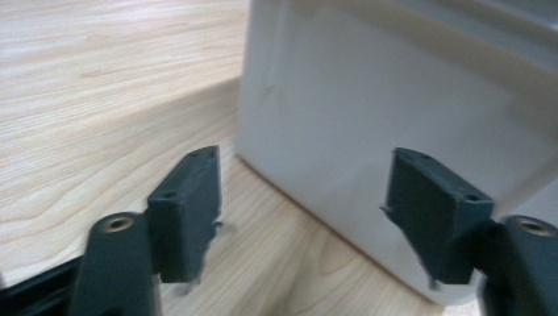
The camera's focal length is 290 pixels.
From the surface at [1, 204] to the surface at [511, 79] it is 211 millimetres.
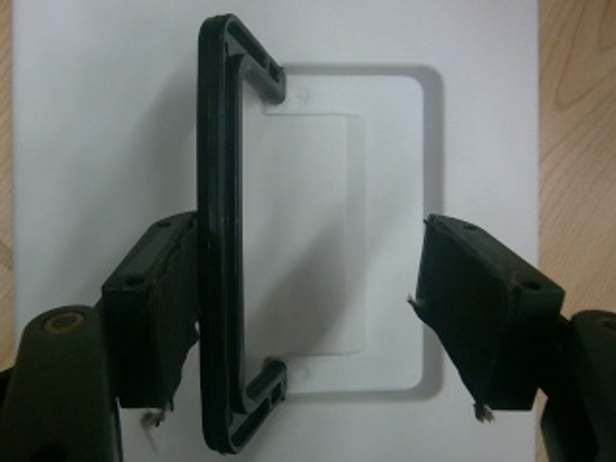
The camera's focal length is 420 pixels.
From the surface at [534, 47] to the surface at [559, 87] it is 32 millimetres.
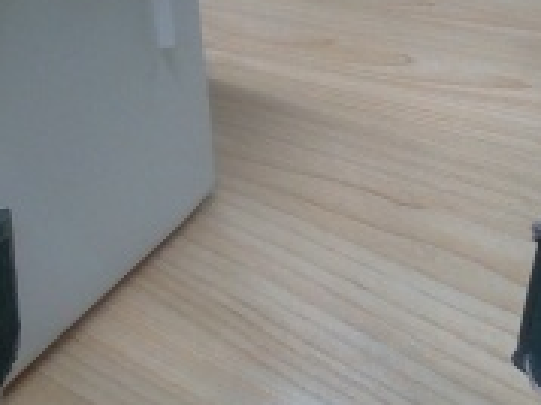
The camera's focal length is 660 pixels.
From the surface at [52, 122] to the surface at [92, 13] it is 27 millimetres.
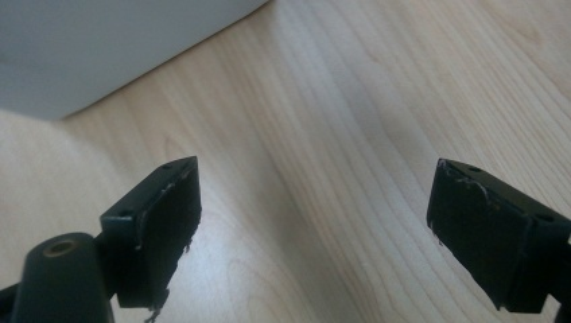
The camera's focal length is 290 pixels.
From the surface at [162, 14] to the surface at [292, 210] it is 115 millimetres.
